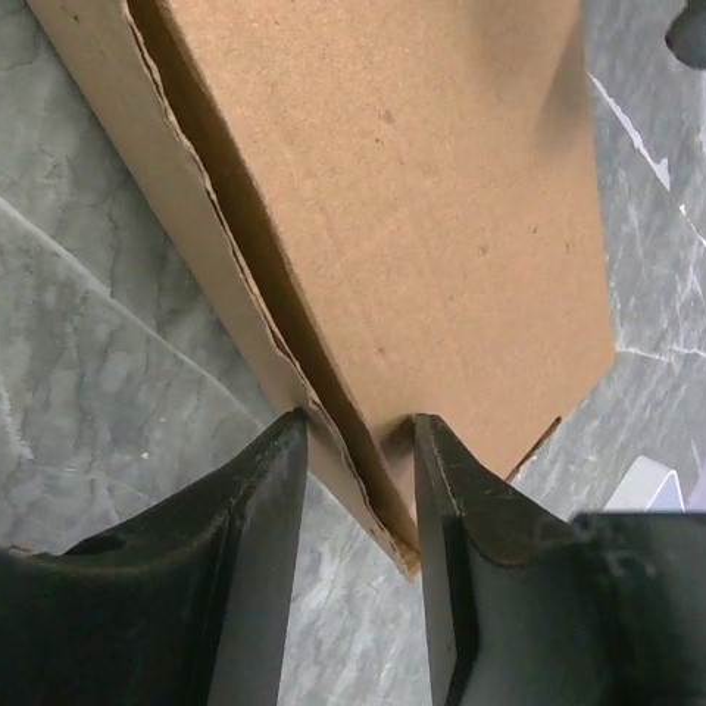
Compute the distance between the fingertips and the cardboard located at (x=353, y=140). 0.067 m
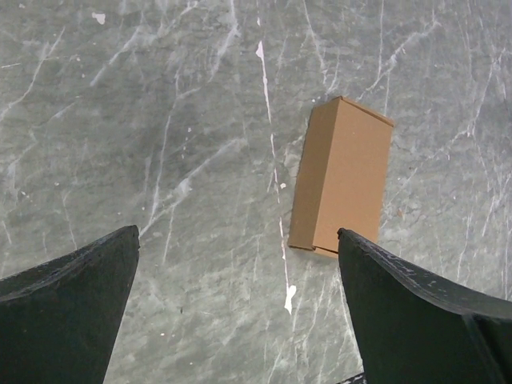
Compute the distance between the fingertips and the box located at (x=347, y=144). 0.285 m
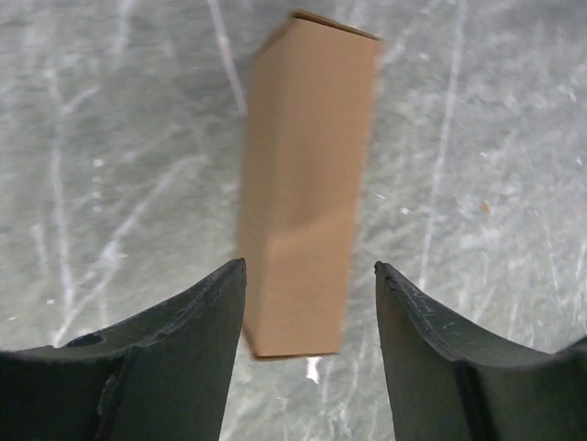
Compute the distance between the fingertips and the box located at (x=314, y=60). 0.112 m
